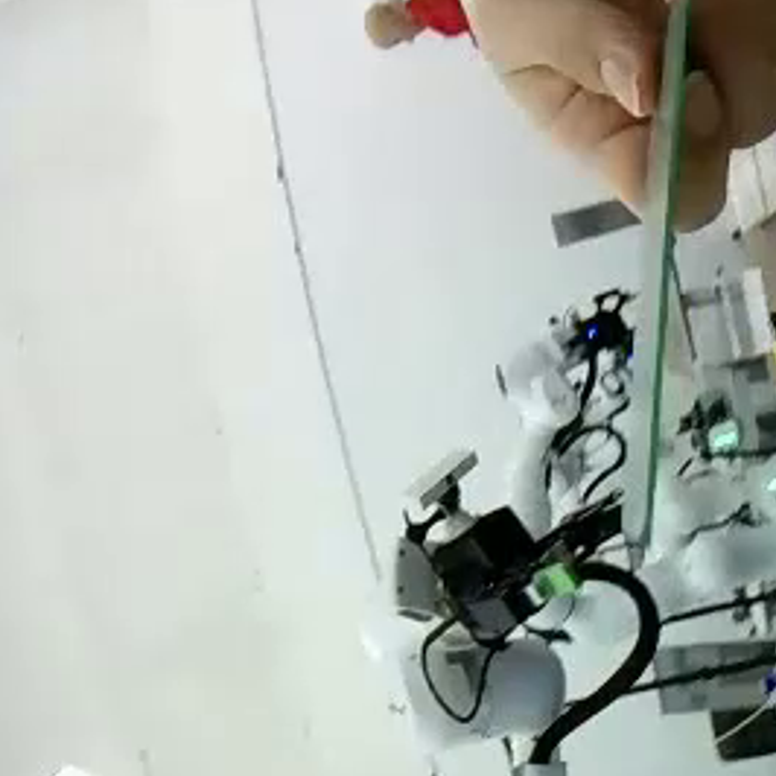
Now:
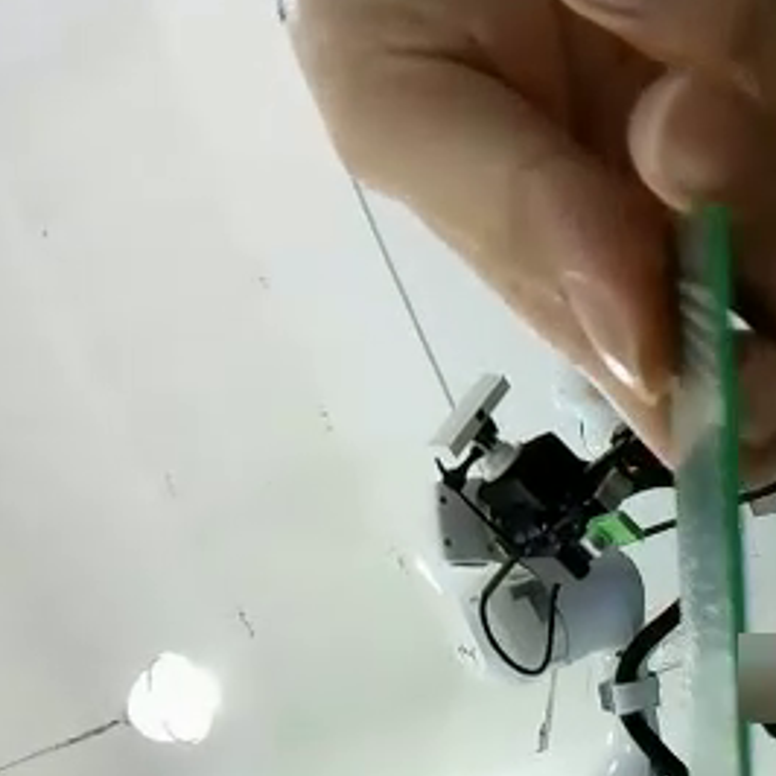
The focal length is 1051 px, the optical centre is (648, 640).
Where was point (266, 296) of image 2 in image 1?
[219, 441]
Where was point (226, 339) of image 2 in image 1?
[173, 477]
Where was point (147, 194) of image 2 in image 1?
[124, 319]
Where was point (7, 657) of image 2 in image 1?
out of view
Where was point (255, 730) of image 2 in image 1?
out of view
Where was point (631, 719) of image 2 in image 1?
out of view
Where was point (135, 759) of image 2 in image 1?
out of view
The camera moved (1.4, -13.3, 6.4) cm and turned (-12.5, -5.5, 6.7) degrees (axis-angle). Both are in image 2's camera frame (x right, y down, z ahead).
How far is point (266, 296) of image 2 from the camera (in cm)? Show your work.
Same point in image 1: (219, 441)
Lens distortion: too large to triangulate
Estimated depth: about 447.9 cm
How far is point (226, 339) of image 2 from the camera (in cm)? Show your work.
Same point in image 1: (173, 477)
Lens distortion: too large to triangulate
Estimated depth: about 454.5 cm
